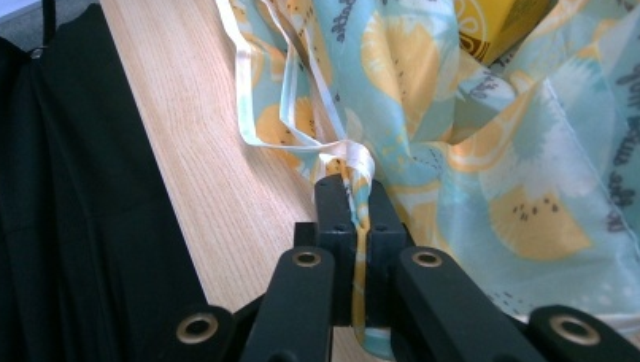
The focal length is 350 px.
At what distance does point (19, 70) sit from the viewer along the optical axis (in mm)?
291

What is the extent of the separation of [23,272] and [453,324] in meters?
0.23

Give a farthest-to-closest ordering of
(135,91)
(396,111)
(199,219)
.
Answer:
(135,91)
(199,219)
(396,111)

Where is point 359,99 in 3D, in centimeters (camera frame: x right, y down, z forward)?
(1.5, -3.1, 13.1)

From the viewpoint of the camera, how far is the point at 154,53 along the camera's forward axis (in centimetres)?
19.6

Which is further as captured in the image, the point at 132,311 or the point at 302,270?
the point at 132,311

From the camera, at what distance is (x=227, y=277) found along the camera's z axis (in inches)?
5.55

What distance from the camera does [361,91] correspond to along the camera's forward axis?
0.429ft

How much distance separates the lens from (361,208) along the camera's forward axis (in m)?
0.09

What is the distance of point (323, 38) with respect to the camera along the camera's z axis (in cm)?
14.1

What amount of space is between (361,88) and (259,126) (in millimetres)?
55

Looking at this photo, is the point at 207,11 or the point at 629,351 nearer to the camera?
the point at 629,351

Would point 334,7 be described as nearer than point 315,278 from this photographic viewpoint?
No

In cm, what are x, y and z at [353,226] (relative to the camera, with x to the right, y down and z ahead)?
(0.8, 1.1, 8.2)

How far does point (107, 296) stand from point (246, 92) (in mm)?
140

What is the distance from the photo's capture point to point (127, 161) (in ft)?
0.78

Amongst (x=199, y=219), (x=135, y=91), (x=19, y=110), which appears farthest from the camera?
(x=19, y=110)

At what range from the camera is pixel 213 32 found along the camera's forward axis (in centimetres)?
19.9

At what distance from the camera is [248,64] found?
170mm

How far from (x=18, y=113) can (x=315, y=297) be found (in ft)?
0.99

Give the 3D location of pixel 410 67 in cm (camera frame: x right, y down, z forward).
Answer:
(3.4, -4.3, 13.1)

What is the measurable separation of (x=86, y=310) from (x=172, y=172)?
0.333ft

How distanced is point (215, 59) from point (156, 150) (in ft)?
0.20
